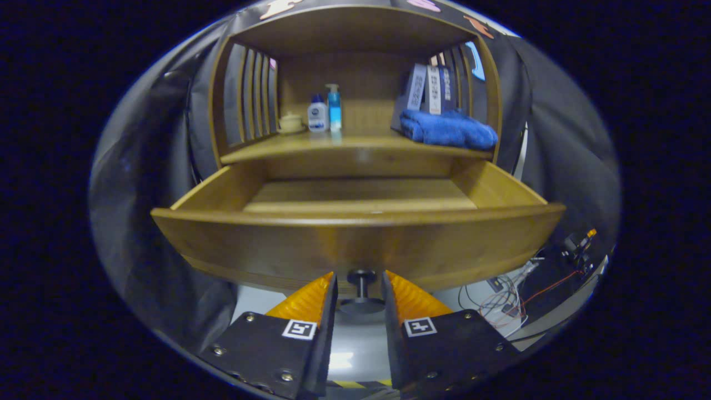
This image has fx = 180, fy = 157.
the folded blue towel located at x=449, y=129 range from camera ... 26 centimetres
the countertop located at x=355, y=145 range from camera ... 28 centimetres
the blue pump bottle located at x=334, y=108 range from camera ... 48 centimetres
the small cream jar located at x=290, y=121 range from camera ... 46 centimetres
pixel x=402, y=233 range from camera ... 13 centimetres
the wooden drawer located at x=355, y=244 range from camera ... 14 centimetres
